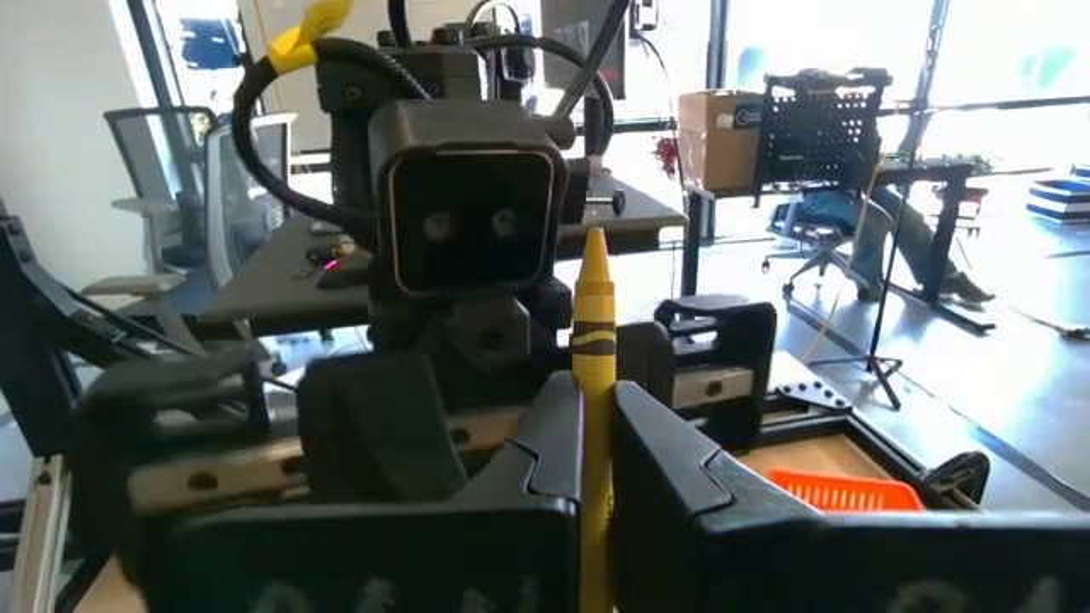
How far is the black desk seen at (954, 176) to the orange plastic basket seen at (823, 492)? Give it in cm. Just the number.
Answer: 249.0
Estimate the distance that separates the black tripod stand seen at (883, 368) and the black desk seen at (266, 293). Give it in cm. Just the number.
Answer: 237.8
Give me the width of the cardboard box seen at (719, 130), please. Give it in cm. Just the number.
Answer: 30.7
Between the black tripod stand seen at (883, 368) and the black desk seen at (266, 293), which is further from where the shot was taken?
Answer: black tripod stand
